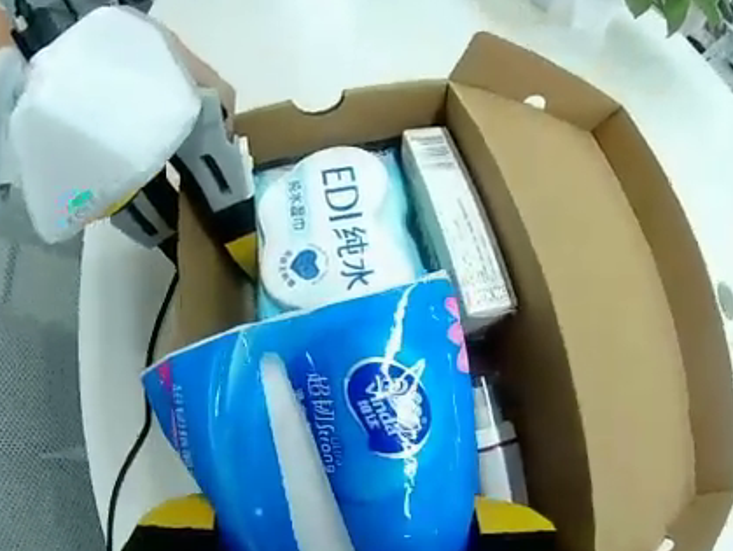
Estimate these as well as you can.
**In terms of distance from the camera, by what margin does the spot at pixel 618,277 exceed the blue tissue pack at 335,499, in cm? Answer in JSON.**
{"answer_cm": 11}

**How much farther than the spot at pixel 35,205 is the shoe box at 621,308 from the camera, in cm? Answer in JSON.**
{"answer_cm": 9}

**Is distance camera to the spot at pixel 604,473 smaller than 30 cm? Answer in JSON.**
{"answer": true}

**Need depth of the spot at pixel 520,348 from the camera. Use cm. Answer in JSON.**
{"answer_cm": 17}

